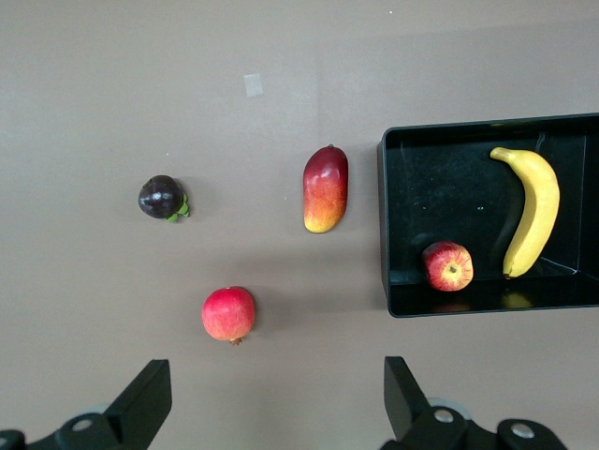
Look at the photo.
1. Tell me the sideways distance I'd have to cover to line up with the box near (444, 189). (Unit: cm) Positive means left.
-22.0
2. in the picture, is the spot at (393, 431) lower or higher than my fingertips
Lower
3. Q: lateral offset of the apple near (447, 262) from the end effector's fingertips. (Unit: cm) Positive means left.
-21.0
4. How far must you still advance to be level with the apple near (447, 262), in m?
0.334
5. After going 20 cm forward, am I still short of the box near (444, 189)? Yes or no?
Yes
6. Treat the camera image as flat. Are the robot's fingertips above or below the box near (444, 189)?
Below
